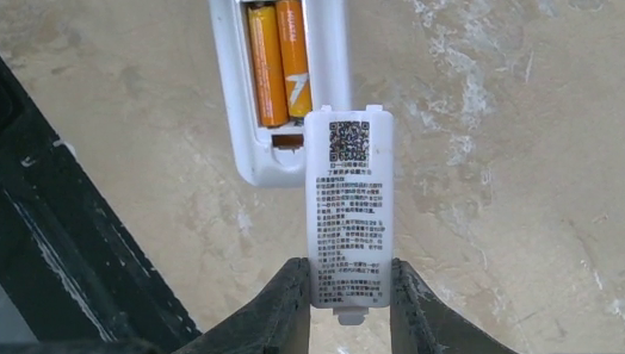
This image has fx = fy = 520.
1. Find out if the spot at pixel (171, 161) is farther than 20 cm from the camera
yes
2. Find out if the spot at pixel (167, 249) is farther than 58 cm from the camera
no
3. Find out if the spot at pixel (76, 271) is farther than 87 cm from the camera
no
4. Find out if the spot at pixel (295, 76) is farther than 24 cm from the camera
no
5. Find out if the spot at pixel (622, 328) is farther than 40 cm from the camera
no
